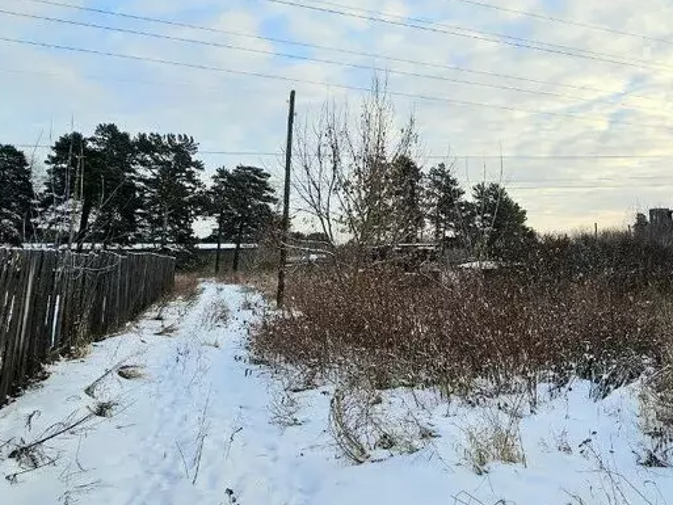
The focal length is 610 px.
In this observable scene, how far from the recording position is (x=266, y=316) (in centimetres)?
1289

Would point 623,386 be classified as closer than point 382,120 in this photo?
Yes

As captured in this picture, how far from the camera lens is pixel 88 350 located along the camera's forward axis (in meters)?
10.5

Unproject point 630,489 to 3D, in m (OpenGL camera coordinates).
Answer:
(1.81, -1.47, -3.63)

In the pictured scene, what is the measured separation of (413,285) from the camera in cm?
1042

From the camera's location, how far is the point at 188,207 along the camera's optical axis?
51345 mm

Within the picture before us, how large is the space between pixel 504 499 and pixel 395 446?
143cm

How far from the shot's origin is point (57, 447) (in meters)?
5.59

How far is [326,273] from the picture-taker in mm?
12697

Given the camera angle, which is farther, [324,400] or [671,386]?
[324,400]

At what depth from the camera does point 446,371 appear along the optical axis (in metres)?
6.97

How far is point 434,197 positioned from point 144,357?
14264 mm

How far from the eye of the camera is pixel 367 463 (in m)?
4.91

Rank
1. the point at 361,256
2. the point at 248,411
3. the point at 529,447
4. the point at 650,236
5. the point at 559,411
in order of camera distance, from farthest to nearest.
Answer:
the point at 650,236
the point at 361,256
the point at 248,411
the point at 559,411
the point at 529,447

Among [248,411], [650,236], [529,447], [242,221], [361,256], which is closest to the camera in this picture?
[529,447]

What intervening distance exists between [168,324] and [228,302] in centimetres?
615

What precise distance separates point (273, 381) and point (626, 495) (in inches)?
225

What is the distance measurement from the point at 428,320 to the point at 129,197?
42.9m

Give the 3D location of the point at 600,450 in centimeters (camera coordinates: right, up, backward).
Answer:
(196, -147, -438)

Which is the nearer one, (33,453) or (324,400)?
(33,453)

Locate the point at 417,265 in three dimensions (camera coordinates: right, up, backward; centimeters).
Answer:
(164, -25, -1189)

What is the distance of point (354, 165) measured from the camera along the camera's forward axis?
44.5ft

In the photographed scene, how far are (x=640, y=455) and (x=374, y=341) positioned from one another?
15.1ft
